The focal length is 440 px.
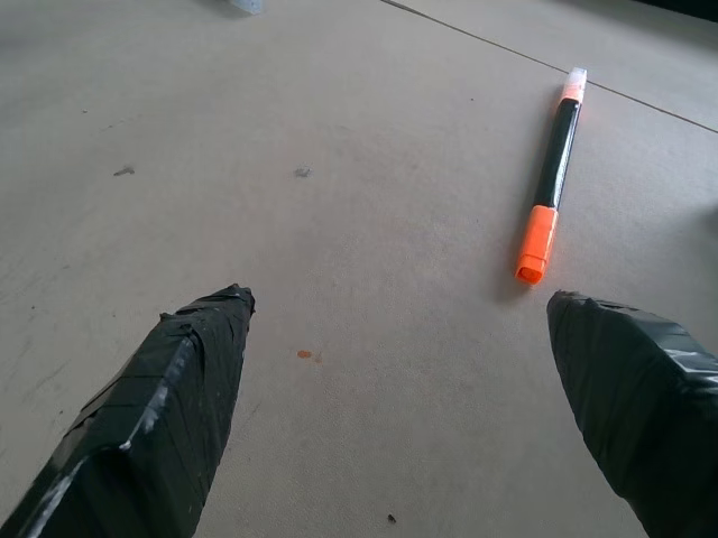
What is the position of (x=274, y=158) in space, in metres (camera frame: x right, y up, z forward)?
(-0.035, 0.048, 0.193)

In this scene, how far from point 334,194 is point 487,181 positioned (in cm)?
6.5

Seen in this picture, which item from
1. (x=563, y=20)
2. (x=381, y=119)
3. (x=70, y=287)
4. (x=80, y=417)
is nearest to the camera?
(x=80, y=417)

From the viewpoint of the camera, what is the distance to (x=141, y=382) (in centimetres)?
6.1

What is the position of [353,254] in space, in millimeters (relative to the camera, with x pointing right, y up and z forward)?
(0, 5, 164)

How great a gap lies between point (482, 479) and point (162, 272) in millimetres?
123

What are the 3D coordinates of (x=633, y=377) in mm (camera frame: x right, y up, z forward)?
(45, -17, 70)

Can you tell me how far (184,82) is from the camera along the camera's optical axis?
224mm

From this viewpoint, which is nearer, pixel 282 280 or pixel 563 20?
pixel 282 280

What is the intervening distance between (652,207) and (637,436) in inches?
5.72

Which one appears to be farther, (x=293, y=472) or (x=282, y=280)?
(x=282, y=280)

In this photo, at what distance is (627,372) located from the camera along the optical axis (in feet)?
0.236

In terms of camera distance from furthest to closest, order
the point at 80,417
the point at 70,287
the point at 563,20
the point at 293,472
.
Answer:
the point at 563,20, the point at 70,287, the point at 293,472, the point at 80,417

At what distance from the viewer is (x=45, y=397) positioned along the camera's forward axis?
0.424 feet

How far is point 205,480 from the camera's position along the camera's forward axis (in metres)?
0.072

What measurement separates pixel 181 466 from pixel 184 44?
249mm

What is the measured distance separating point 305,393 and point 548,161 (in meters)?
0.143

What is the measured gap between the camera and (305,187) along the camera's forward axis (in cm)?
18.3

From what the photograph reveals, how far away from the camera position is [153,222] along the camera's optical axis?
0.557 feet

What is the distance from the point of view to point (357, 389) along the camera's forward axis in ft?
0.437

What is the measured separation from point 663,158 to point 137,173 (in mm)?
232

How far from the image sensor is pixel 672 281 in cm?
15.8

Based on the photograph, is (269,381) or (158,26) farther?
(158,26)
